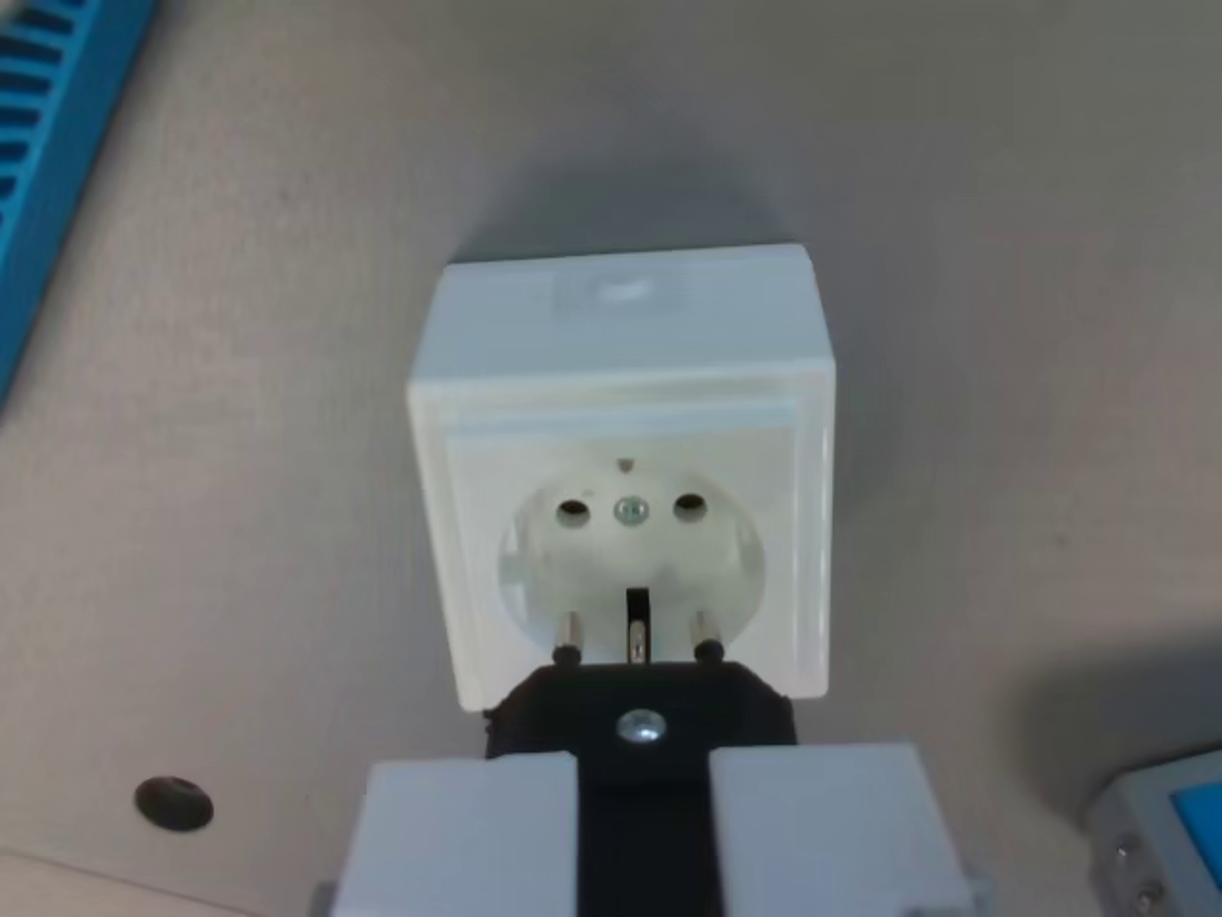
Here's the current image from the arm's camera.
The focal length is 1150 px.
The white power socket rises 5 cm from the table.
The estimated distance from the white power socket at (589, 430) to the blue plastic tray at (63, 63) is 9 cm.
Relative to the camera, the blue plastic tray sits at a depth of 16 cm.
